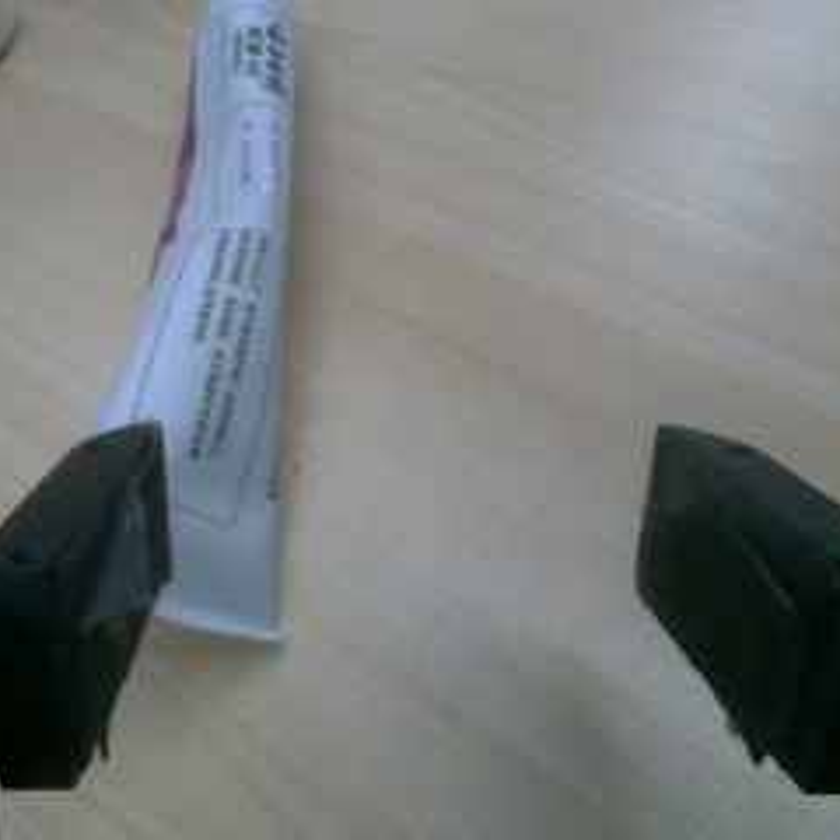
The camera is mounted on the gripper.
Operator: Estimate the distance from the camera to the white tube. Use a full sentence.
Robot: In this image, the depth of the white tube is roughly 0.141 m.
